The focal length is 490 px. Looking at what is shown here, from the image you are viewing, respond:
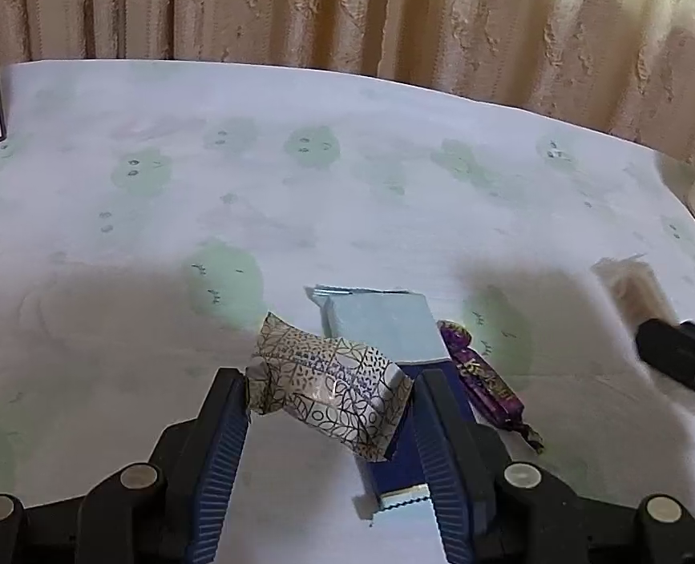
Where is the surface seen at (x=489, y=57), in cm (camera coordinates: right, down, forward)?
(28.1, -43.5, 86.3)

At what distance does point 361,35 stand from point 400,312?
69.2 centimetres

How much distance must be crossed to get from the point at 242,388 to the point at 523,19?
93.8 cm

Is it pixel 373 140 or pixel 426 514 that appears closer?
pixel 426 514

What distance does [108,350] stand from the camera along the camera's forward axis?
21.7cm

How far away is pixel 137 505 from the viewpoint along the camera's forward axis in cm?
6.9

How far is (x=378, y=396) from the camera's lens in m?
0.12

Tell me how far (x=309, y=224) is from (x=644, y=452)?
241 millimetres

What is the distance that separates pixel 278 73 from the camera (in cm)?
40.4

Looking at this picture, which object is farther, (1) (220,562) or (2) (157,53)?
(2) (157,53)

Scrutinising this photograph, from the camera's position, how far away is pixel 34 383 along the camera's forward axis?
0.20 m

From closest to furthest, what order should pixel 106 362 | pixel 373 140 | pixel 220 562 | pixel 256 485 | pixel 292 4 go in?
pixel 220 562
pixel 256 485
pixel 106 362
pixel 373 140
pixel 292 4

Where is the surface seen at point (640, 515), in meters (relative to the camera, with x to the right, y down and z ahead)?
(0.049, 0.040, 0.066)

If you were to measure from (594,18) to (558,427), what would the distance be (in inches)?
35.87

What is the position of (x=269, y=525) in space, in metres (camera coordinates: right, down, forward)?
(-0.029, 0.095, 0.173)

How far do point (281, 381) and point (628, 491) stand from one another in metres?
0.19

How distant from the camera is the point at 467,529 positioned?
7.0cm

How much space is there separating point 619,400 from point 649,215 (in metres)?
0.25

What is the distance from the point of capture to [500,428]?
0.22 meters

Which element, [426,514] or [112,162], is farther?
[112,162]

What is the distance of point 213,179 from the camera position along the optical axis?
33.0cm

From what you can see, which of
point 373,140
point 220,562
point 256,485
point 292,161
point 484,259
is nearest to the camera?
point 220,562

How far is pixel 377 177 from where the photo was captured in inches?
14.18
